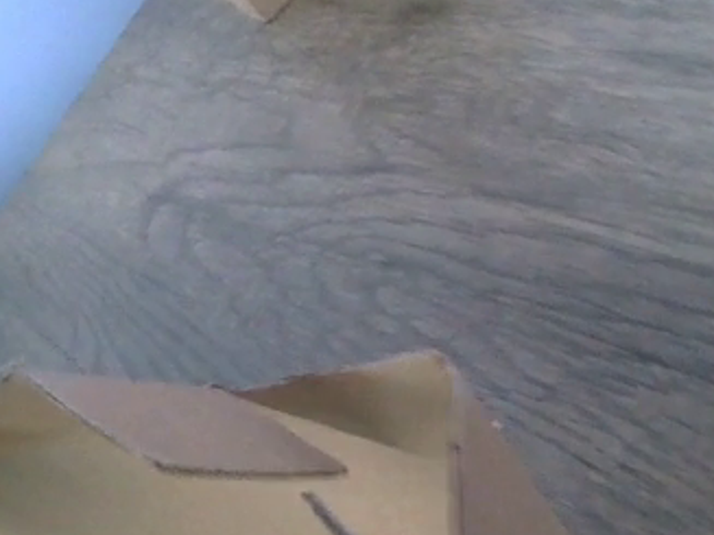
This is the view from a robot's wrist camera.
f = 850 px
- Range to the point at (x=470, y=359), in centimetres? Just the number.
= 28.5
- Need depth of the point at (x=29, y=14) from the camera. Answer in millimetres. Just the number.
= 681
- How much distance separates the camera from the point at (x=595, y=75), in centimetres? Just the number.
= 31.5
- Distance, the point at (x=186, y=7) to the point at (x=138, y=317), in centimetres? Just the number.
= 27.1
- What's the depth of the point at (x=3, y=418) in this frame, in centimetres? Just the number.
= 17.0
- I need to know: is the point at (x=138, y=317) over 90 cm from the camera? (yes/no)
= No
